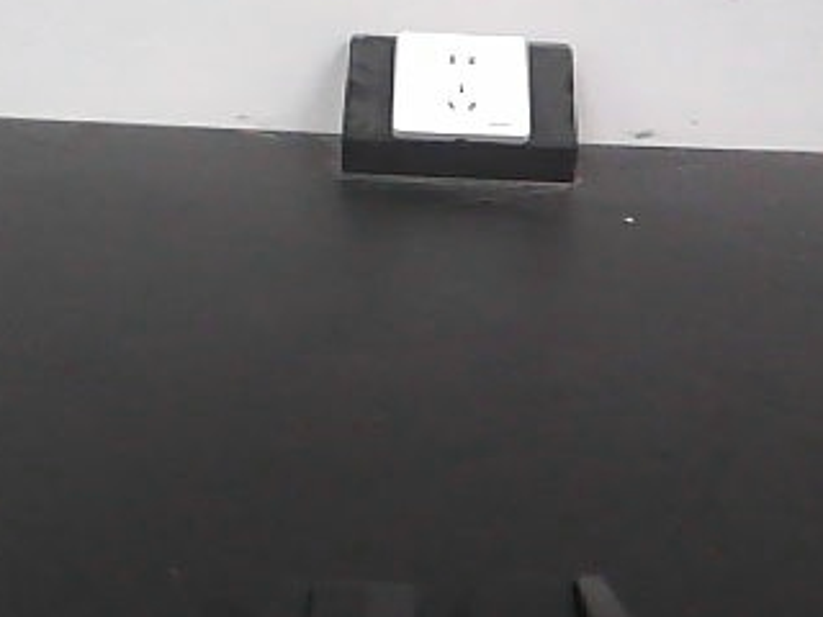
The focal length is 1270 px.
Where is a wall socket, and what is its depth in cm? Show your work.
Position in the image: (461, 80)
Edge pixels: (393, 84), (529, 90)
Span in the image = sqrt((529 - 393)^2 + (90 - 84)^2) = 136 px
Physical span: about 8.5 cm
Depth = focal length * physical span / span in the image = 1270 * 8.5 / 136 = 79.4 cm
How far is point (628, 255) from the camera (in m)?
0.675
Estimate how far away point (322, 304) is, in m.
0.600
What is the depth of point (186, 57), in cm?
83.5
